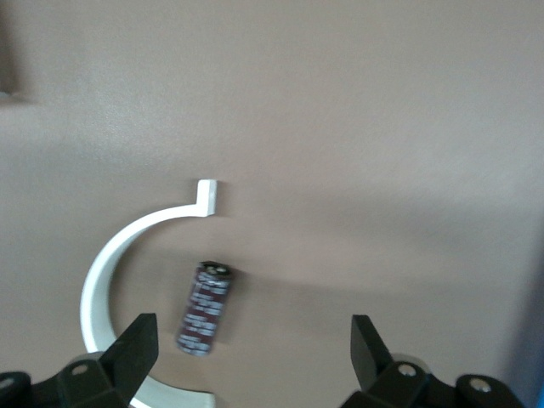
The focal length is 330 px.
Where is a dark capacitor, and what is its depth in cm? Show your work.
Pixel: (205, 308)
Opposite edges: (189, 353), (218, 264)
Span in pixels = √((218 − 189)² + (353 − 264)²) = 94 px
True span ≈ 6.5 cm
Depth = focal length × true span ÷ span in pixels = 330 × 6.5 ÷ 94 = 22.8 cm
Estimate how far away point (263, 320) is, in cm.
25.8
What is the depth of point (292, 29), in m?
0.232
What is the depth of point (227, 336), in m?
0.260
